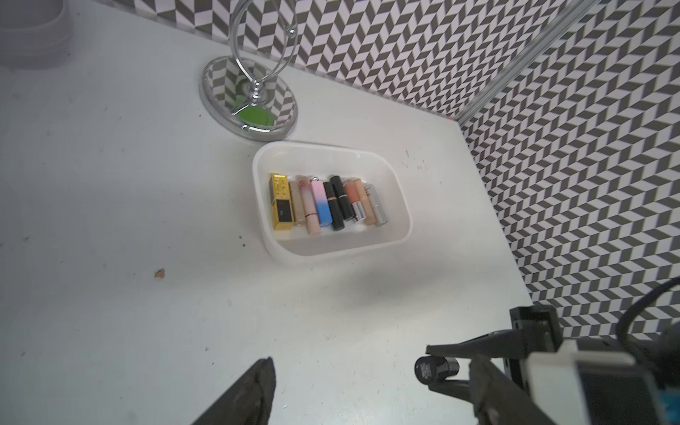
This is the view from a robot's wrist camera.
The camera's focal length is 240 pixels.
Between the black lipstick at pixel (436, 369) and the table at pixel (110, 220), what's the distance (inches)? Estimated: 14.6 in.
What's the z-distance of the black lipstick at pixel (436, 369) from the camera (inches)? Depth: 7.8 in.
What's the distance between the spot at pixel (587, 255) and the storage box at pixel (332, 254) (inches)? Roughly 25.9 in.
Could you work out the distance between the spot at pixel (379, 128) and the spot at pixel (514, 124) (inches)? Around 17.2 in, point to point.
